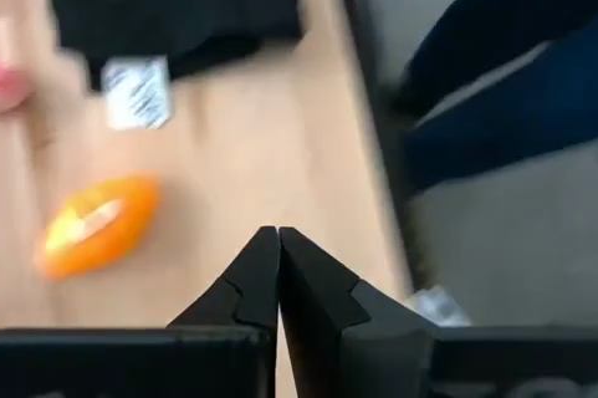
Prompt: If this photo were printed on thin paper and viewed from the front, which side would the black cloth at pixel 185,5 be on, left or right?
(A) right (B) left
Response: (B) left

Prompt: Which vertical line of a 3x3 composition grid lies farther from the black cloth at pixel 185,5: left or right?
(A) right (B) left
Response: (A) right

